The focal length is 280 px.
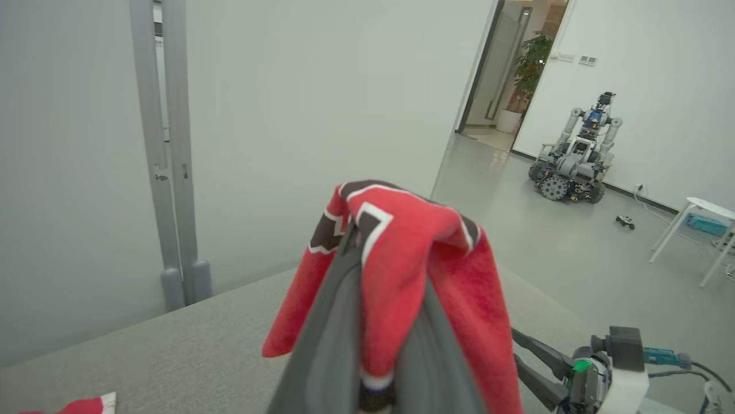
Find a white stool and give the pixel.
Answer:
(711, 207)

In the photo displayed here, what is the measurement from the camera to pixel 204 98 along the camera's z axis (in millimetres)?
558

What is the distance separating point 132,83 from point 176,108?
77mm

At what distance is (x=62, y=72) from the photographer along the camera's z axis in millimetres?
407

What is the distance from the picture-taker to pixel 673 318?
4.414 feet

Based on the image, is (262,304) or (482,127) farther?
(482,127)

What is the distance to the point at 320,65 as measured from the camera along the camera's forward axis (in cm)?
68.7

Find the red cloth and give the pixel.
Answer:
(402, 258)

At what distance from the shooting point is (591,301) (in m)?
1.39

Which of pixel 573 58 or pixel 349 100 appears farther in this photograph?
pixel 573 58

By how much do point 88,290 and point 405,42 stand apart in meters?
1.00

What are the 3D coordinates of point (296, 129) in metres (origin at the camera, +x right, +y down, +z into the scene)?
(-0.183, -0.176, 0.722)

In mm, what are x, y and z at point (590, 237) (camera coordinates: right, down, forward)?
(1643, 294, 2013)

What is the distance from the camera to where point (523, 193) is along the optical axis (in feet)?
8.60

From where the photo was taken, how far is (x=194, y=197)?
630mm

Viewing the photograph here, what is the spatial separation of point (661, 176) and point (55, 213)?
14.388 feet

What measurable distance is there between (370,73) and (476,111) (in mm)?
4352

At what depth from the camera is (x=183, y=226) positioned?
2.113ft

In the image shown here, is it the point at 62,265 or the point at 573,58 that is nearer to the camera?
the point at 62,265
